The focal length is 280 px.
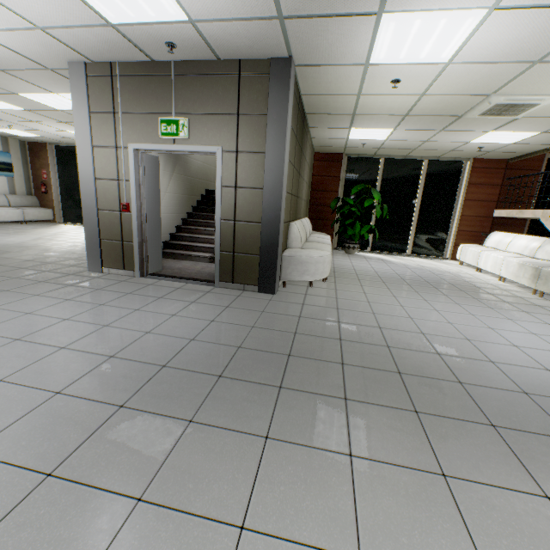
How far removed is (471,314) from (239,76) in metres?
4.83

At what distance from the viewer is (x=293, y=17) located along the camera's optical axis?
114 inches

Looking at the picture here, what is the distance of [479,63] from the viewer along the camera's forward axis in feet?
11.4

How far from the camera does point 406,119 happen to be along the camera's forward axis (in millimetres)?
5676

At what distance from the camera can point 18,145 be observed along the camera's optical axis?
11.2 meters

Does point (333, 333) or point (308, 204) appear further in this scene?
point (308, 204)

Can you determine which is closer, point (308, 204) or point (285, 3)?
point (285, 3)

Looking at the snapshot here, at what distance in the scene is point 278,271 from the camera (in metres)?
4.39

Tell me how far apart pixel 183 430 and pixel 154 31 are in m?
4.25

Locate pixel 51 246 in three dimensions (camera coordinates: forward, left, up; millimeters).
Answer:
(7023, 5718, 735)

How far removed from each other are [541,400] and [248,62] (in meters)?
4.90

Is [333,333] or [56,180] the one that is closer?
[333,333]

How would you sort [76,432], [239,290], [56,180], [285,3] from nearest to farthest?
[76,432]
[285,3]
[239,290]
[56,180]

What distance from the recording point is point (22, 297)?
3.57 metres

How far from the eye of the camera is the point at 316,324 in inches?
133

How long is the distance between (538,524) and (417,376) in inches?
45.8

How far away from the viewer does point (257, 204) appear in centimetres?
417

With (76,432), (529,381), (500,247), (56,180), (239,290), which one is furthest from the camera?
(56,180)

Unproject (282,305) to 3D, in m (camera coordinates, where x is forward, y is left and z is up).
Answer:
(3.96, -0.11, -0.44)

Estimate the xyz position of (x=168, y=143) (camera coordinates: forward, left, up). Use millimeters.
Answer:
(4211, 1638, 2020)

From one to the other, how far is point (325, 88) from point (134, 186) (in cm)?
348

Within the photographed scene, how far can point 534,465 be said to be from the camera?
1.62 metres

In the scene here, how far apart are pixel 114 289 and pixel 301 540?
4.01 metres
